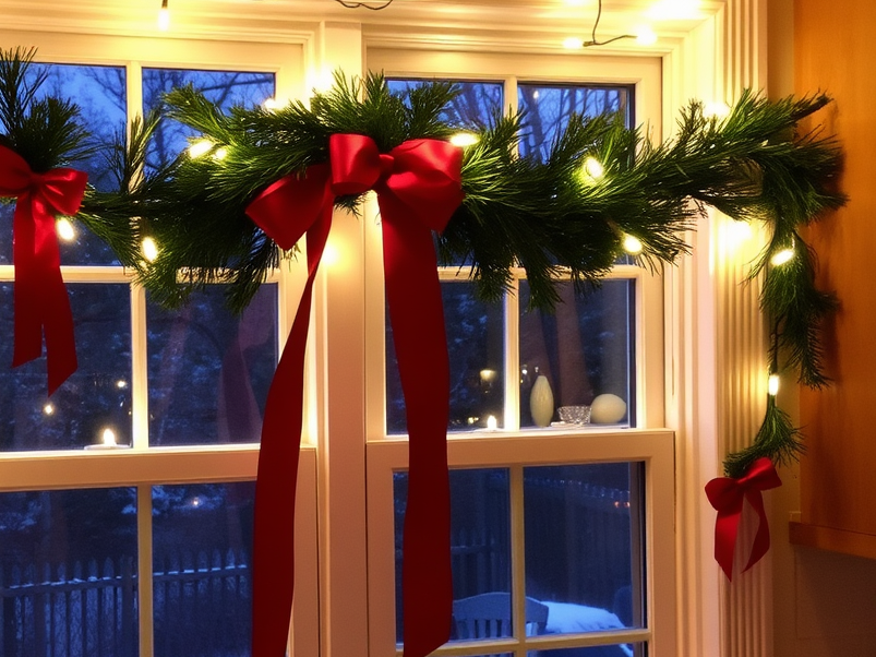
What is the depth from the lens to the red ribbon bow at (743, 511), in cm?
184.1
